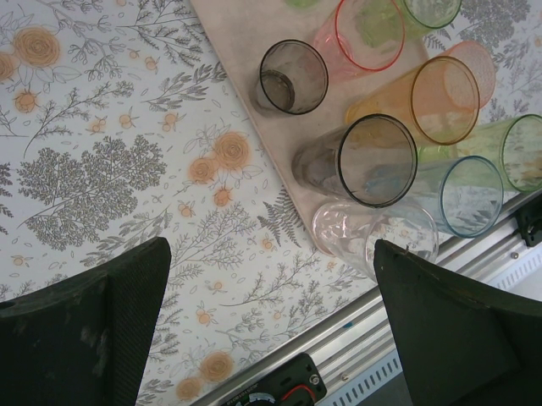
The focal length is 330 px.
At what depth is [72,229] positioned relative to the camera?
1.153 ft

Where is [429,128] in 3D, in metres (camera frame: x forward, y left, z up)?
(0.314, -0.154, 0.072)

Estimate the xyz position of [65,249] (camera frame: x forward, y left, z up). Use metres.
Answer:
(0.350, 0.215, -0.048)

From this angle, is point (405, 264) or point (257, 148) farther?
point (257, 148)

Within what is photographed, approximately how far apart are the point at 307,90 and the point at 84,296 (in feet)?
1.129

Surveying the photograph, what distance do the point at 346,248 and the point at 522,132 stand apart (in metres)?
0.224

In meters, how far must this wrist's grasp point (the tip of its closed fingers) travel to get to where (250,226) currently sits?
0.261

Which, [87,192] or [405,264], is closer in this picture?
[405,264]

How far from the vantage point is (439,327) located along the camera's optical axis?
9.1 centimetres

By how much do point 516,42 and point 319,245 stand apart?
1.495 feet

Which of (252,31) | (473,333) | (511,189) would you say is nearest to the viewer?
(473,333)

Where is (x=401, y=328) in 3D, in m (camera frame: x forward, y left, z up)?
(0.117, -0.048, -0.044)

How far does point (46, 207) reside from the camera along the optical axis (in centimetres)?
34.2

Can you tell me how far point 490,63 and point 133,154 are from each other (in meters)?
0.417

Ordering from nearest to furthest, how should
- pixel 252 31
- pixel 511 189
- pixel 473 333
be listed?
pixel 473 333 < pixel 511 189 < pixel 252 31

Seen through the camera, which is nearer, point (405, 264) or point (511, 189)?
point (405, 264)

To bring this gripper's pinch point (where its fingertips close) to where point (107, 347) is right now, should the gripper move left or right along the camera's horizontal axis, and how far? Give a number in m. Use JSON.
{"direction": "left", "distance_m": 0.047}

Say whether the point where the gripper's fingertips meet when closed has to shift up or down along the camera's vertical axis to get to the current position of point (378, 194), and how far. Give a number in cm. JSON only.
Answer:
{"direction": "up", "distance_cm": 2.7}

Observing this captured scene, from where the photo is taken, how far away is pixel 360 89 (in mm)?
438

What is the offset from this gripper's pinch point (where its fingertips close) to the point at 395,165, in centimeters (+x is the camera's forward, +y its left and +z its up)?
(17.4, -12.3, 5.6)

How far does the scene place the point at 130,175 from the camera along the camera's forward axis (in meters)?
0.365

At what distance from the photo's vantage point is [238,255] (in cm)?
40.8

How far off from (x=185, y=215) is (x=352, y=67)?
0.799ft

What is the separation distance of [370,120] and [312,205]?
0.159 meters

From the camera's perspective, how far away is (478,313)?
7.4cm

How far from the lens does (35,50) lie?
0.329m

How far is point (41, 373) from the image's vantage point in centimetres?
6.8
